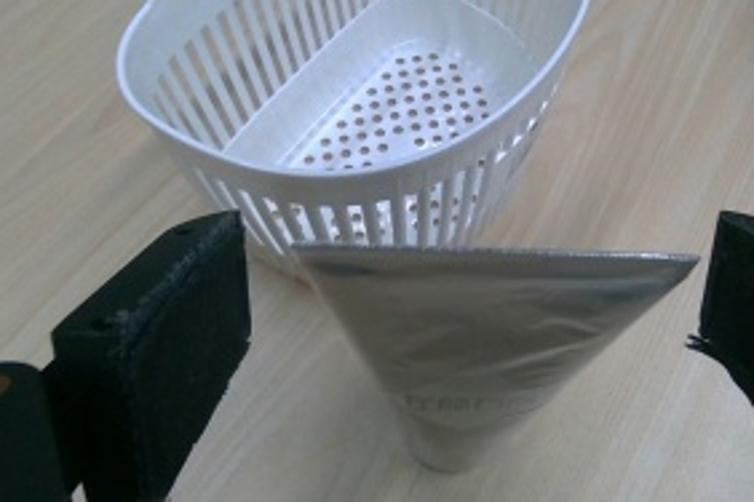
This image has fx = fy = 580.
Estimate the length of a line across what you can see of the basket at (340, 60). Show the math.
Actual size ≈ 12.5 cm
Opposite edges: (118, 77), (560, 77)
Size in the image = 560 - 118 = 442 px
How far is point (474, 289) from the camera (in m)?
0.093
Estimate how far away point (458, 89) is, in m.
0.284
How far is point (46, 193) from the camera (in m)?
0.260
